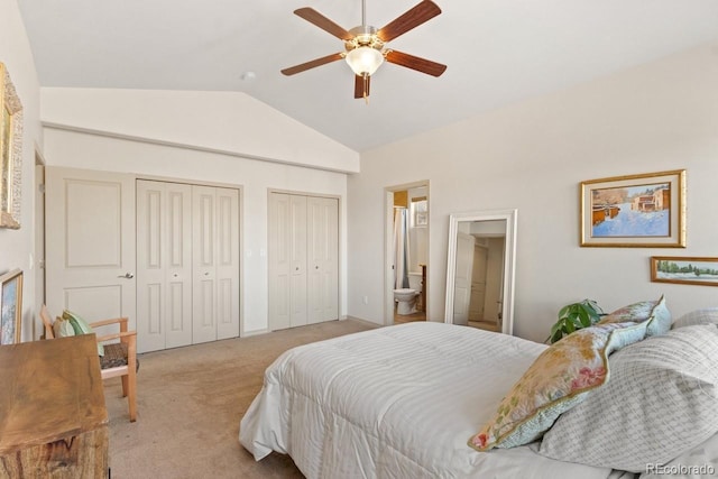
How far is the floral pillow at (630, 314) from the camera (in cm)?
156.4
